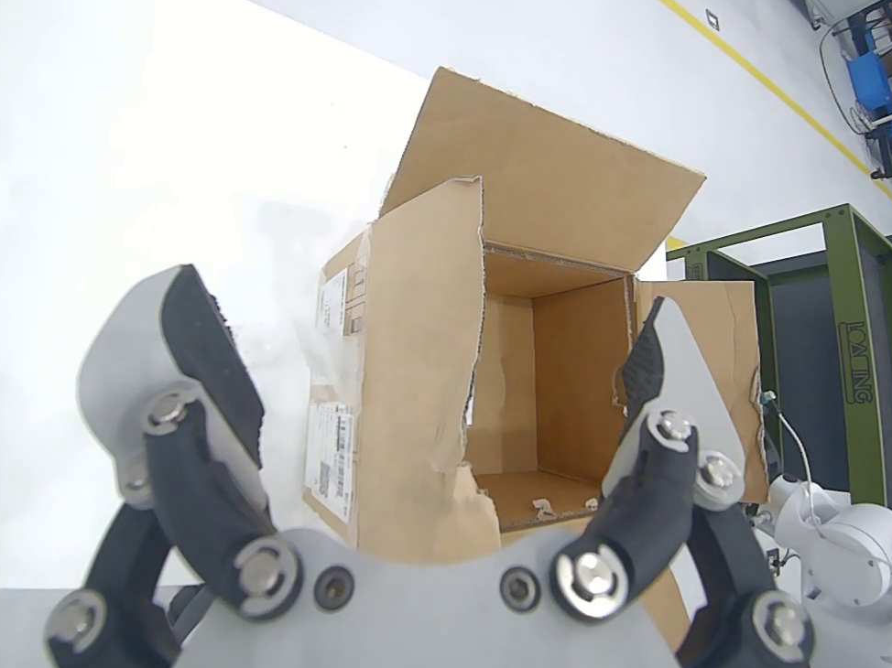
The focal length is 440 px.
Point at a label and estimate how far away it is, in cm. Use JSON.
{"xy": [331, 422], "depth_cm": 37.0}
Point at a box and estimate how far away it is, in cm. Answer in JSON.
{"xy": [478, 321], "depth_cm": 22.4}
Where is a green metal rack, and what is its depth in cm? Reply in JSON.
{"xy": [853, 241], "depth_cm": 83.3}
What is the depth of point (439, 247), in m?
0.257
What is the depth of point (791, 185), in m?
2.568
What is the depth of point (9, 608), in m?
0.314
